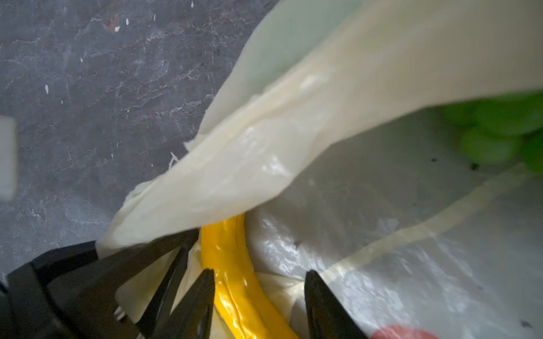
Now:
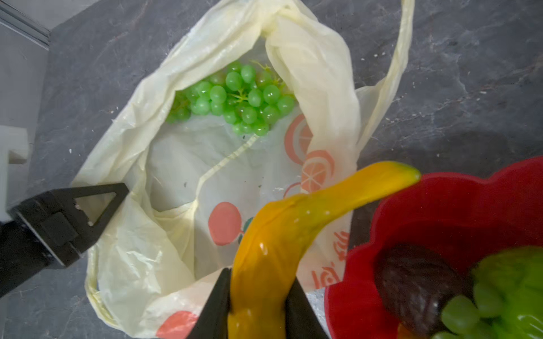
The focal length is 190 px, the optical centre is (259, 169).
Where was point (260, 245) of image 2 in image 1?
moved
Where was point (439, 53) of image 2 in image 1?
out of view
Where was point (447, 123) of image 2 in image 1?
out of view
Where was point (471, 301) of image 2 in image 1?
out of view
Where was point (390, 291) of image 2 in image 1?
out of view
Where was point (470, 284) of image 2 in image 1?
out of view
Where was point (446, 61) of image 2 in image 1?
out of view
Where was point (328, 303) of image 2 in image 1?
out of view
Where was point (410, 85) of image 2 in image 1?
out of view
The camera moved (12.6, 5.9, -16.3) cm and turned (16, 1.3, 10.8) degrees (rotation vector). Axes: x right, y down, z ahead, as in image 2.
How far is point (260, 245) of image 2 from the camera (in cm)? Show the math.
Match in image 1: it moved, so can't triangulate
Depth by eye ≈ 7.6 cm
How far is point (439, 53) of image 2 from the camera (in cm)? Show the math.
Match in image 1: out of view, so can't triangulate
Depth by eye ≈ 19.6 cm
